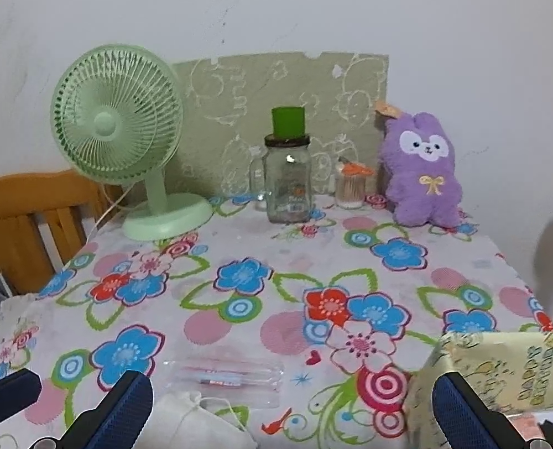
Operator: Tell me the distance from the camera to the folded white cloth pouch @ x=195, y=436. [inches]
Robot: Around 7.9 in
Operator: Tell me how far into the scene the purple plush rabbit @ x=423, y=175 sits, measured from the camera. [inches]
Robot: Around 20.3 in
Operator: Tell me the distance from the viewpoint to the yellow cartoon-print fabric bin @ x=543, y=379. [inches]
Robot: Around 6.8 in
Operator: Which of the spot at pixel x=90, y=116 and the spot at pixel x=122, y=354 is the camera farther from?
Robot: The spot at pixel x=90, y=116
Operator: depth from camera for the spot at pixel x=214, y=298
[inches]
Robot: Around 15.3 in
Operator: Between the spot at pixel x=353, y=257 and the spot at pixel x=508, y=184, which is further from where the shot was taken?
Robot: The spot at pixel x=508, y=184
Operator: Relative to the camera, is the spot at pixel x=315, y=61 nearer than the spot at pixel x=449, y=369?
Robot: No
